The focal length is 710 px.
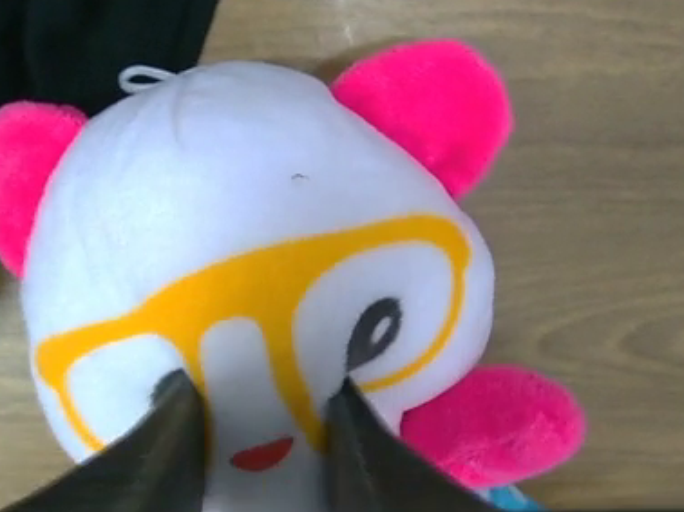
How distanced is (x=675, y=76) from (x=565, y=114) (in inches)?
1.28

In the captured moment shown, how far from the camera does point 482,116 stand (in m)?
0.163

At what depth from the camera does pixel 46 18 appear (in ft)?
0.545

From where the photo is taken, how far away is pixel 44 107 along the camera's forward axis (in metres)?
0.161

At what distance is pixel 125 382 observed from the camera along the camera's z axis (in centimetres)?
13.4

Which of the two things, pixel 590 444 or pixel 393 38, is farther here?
pixel 590 444

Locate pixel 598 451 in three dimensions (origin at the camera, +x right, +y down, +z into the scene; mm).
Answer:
(86, 66, 241)

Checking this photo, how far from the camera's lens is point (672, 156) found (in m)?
0.215

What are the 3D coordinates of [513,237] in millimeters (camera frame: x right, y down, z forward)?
(51, -5, 217)

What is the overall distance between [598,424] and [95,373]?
0.171 m

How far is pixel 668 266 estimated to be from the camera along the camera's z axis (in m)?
0.225

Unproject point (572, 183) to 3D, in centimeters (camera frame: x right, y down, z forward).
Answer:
(6.7, -2.1, 21.4)

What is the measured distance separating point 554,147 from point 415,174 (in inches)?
3.21

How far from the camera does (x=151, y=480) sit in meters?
0.087

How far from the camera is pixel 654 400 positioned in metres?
0.238

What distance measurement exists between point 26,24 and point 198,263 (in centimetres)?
8.2

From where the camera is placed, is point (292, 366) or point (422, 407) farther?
point (422, 407)

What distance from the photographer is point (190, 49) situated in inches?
7.45

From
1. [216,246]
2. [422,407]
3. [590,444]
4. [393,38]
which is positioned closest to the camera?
[216,246]

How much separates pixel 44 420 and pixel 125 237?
0.113m

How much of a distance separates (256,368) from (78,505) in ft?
0.178

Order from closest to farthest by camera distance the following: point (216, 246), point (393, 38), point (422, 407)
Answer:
point (216, 246)
point (422, 407)
point (393, 38)

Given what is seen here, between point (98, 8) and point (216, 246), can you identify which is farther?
point (98, 8)
